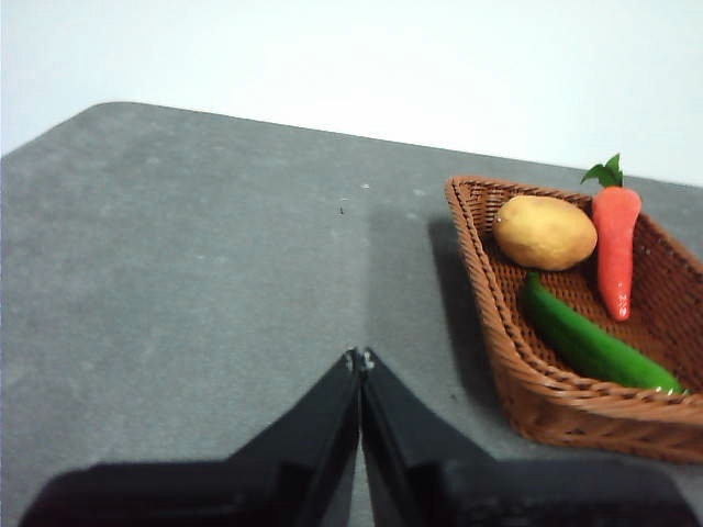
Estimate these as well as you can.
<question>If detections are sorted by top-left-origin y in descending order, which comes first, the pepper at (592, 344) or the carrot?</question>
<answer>The pepper.</answer>
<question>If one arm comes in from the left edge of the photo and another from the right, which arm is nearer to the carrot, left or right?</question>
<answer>Right.</answer>
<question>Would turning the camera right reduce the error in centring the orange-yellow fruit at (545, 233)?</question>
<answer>Yes.</answer>
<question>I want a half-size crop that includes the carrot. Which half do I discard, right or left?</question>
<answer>Left.</answer>
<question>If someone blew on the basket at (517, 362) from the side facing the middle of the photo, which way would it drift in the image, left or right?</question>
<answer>Right.</answer>
